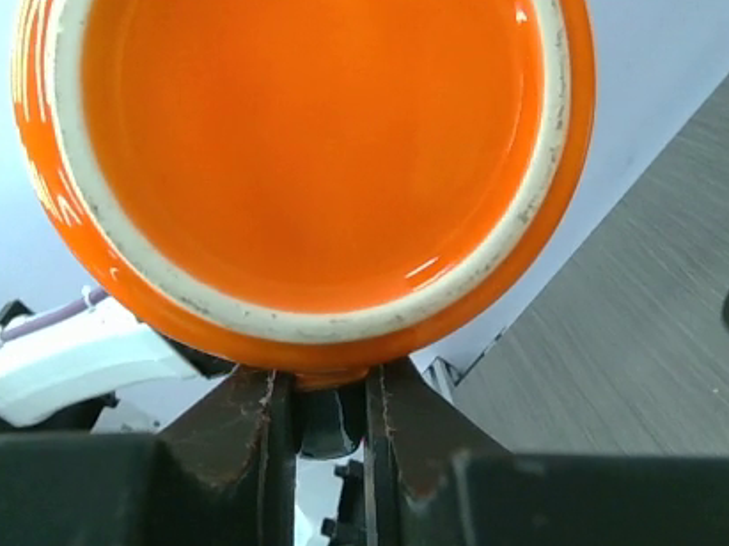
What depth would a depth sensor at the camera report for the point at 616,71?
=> 71.1 centimeters or so.
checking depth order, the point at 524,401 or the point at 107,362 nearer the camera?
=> It's the point at 107,362.
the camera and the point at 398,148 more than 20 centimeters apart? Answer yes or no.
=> No.
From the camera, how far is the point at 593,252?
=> The depth is 70.3 centimeters.
